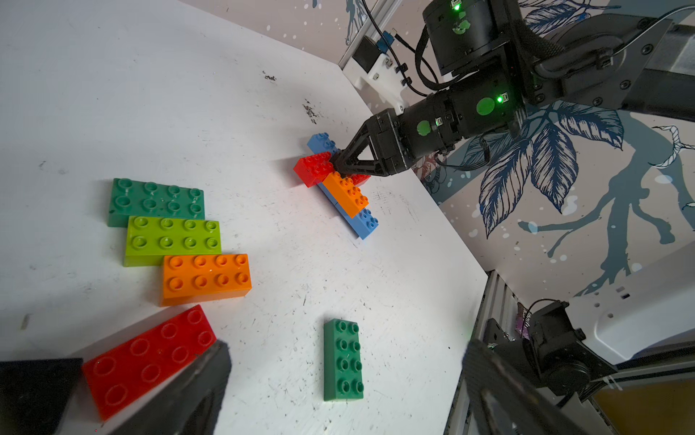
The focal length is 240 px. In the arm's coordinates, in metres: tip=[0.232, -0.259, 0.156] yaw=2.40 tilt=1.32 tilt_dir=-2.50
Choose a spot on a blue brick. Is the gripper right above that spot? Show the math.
Blue brick: at (319, 144)
Going straight down, the gripper lands at: (226, 409)
Offset right in the image ≈ 0.021 m
Offset up in the image ≈ 0.297 m
Image right, in the arm's axes = (cos(yaw), sin(yaw)) = (cos(2.40), sin(2.40)) = (-0.737, 0.675)
Image up, in the arm's axes = (-sin(yaw), cos(yaw)) = (-0.675, -0.737)
Move = offset right * image right + offset up * image up = 0.021 * (-0.737, 0.675) + 0.297 * (-0.675, -0.737) = (-0.216, -0.205) m
New position = tip + move = (0.232, -0.259) + (-0.216, -0.205) = (0.016, -0.464) m
Length of the move = sqrt((-0.216)^2 + (-0.205)^2) = 0.298 m
Lined up (within 0.02 m)? 0.298 >= 0.02, so no
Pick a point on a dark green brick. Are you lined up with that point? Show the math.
Dark green brick: at (344, 387)
Going straight down, the gripper lands at: (226, 409)
Offset right in the image ≈ 0.094 m
Offset up in the image ≈ 0.021 m
Image right, in the arm's axes = (cos(yaw), sin(yaw)) = (cos(2.40), sin(2.40)) = (-0.737, 0.675)
Image up, in the arm's axes = (-sin(yaw), cos(yaw)) = (-0.675, -0.737)
Move = offset right * image right + offset up * image up = 0.094 * (-0.737, 0.675) + 0.021 * (-0.675, -0.737) = (-0.083, 0.048) m
New position = tip + move = (0.232, -0.259) + (-0.083, 0.048) = (0.149, -0.211) m
Length of the move = sqrt((-0.083)^2 + 0.048^2) = 0.096 m
Lined up (within 0.02 m)? 0.096 >= 0.02, so no
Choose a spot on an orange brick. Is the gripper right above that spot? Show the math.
Orange brick: at (201, 278)
Going straight down, the gripper lands at: (226, 409)
Offset right in the image ≈ -0.051 m
Offset up in the image ≈ 0.071 m
Image right, in the arm's axes = (cos(yaw), sin(yaw)) = (cos(2.40), sin(2.40)) = (-0.737, 0.675)
Image up, in the arm's axes = (-sin(yaw), cos(yaw)) = (-0.675, -0.737)
Move = offset right * image right + offset up * image up = -0.051 * (-0.737, 0.675) + 0.071 * (-0.675, -0.737) = (-0.010, -0.087) m
New position = tip + move = (0.232, -0.259) + (-0.010, -0.087) = (0.222, -0.346) m
Length of the move = sqrt((-0.010)^2 + (-0.087)^2) = 0.088 m
Lined up (within 0.02 m)? 0.088 >= 0.02, so no
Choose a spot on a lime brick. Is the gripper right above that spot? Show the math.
Lime brick: at (158, 236)
Going straight down, the gripper lands at: (226, 409)
Offset right in the image ≈ -0.092 m
Offset up in the image ≈ 0.091 m
Image right, in the arm's axes = (cos(yaw), sin(yaw)) = (cos(2.40), sin(2.40)) = (-0.737, 0.675)
Image up, in the arm's axes = (-sin(yaw), cos(yaw)) = (-0.675, -0.737)
Move = offset right * image right + offset up * image up = -0.092 * (-0.737, 0.675) + 0.091 * (-0.675, -0.737) = (0.006, -0.129) m
New position = tip + move = (0.232, -0.259) + (0.006, -0.129) = (0.238, -0.388) m
Length of the move = sqrt(0.006^2 + (-0.129)^2) = 0.129 m
Lined up (within 0.02 m)? 0.129 >= 0.02, so no
